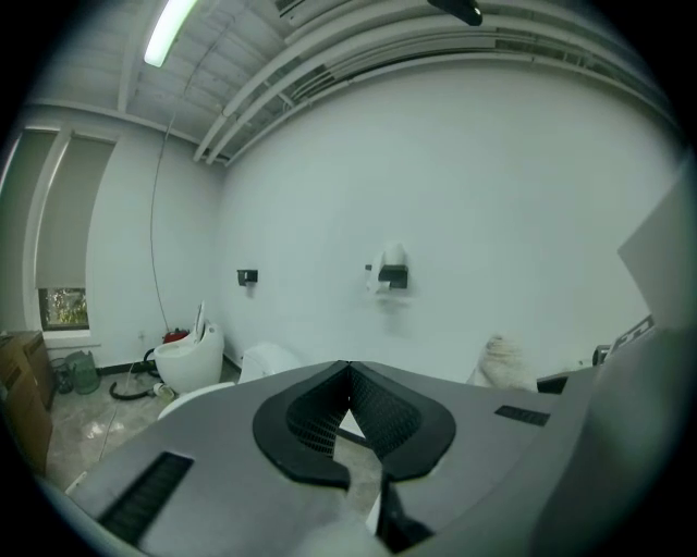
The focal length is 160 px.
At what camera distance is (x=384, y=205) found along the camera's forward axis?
30.55 inches

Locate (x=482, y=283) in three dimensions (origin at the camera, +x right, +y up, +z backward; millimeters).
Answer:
(559, -26, -571)

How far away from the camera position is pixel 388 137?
2.493 feet

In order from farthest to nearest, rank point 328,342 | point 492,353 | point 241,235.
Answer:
1. point 241,235
2. point 328,342
3. point 492,353

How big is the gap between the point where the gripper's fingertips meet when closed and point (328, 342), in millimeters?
881

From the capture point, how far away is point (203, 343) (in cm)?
108.5

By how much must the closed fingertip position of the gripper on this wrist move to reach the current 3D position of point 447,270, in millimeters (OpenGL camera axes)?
(416, 82, -534)

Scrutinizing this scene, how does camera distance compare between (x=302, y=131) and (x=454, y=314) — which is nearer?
(x=454, y=314)

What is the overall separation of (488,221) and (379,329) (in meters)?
0.700

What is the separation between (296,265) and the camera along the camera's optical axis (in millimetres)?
1048

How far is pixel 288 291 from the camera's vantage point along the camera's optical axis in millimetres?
1086

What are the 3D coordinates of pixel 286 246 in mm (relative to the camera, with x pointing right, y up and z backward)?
(-427, 215, -1099)

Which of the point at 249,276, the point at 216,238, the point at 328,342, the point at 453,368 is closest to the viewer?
the point at 453,368

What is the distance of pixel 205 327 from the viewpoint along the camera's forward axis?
3.857 ft

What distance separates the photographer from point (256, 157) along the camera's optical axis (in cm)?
143.0

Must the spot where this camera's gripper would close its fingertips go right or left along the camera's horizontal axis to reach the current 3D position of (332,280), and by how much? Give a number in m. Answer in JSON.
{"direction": "left", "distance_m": 0.095}

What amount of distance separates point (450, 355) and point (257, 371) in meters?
0.952

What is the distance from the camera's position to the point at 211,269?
70.58 inches

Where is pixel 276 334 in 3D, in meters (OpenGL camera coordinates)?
(-0.544, -0.435, -1.147)

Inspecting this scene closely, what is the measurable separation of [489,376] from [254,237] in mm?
1609

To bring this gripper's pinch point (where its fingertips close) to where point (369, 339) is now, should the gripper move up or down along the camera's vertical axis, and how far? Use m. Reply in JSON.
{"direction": "down", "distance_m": 0.267}

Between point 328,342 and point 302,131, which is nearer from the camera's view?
point 328,342

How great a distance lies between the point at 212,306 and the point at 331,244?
196.3 centimetres

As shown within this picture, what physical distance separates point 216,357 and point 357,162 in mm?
1918

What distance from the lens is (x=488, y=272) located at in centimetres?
56.0

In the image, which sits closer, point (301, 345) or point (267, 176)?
point (301, 345)

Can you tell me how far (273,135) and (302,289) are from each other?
65.27 inches
